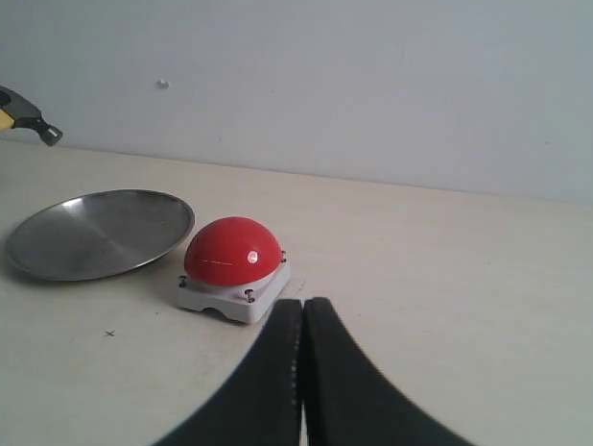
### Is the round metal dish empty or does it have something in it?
The metal dish looks empty.

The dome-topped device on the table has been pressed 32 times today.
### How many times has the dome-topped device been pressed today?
32 times

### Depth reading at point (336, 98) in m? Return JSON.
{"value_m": 0.676}

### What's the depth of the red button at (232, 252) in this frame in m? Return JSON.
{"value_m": 0.421}

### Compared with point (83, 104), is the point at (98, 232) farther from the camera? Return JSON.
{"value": false}

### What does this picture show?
It shows a tabletop with a red dome button, a round metal dish and part of a hammer-like tool, seen from a gripper's camera.

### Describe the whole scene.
A pale wooden surface stands against a plain light wall, with a shallow silver metal dish or pan and a large red dome button on a white base towards the left. Part of a hammer-like tool with a yellow section and a dark metal head enters at the left edge. A dark gripper part reaches up from the bottom of the view, and the right side of the surface is bare.

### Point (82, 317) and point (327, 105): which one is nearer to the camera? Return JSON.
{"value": "point (82, 317)"}

